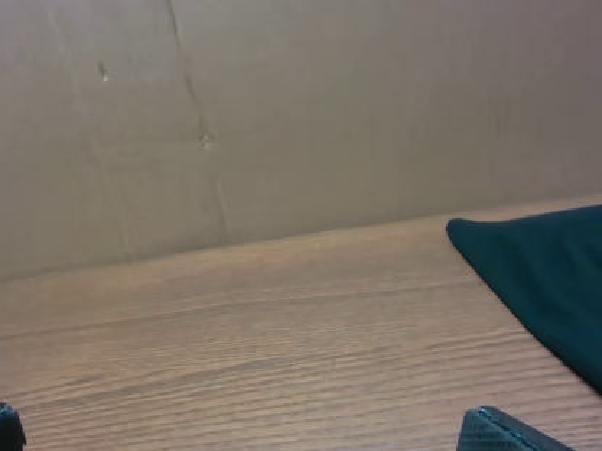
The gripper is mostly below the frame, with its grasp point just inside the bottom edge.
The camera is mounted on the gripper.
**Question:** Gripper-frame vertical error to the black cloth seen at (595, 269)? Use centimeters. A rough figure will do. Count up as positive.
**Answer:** -11

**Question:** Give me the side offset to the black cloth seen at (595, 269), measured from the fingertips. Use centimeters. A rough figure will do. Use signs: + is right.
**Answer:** +31

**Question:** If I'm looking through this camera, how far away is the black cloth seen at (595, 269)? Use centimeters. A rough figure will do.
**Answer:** 41

